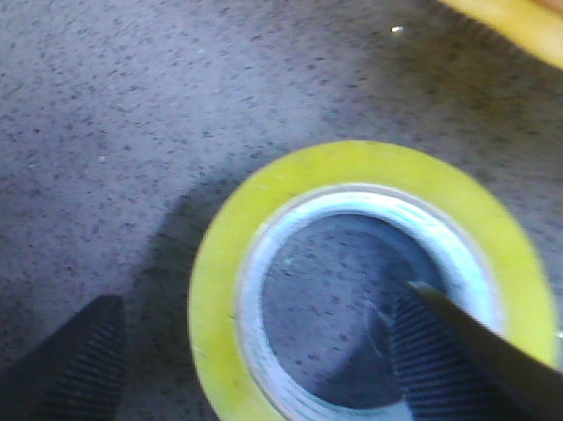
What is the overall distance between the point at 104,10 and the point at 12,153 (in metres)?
0.084

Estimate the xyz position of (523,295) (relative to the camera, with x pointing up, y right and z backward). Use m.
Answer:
(-0.027, 0.076, -0.160)

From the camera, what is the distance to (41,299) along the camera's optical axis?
0.220 metres

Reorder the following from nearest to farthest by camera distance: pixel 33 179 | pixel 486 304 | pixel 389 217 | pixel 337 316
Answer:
pixel 486 304
pixel 389 217
pixel 337 316
pixel 33 179

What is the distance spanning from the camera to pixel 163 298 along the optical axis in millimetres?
217

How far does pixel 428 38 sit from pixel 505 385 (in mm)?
186

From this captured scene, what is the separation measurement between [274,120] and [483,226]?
10.4 cm

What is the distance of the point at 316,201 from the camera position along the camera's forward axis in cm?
17.2

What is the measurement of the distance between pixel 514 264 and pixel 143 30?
19.4cm

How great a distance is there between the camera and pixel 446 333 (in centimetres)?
9.3

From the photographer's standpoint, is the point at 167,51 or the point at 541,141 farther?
the point at 167,51

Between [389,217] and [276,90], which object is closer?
[389,217]

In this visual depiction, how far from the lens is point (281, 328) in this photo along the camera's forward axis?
210 mm

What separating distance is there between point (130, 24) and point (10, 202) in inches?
4.04

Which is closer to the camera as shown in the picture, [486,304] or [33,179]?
[486,304]

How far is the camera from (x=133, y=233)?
8.78 inches

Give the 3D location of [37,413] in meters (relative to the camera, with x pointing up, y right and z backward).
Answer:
(-0.029, -0.035, -0.073)

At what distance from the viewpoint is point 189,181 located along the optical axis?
22.5 centimetres

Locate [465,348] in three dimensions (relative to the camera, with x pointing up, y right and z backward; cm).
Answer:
(-2.3, 3.1, -8.6)

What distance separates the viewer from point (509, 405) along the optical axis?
73 millimetres

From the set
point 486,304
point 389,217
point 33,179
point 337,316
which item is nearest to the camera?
point 486,304

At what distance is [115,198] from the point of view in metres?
0.227

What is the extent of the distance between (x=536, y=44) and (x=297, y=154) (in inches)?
3.91
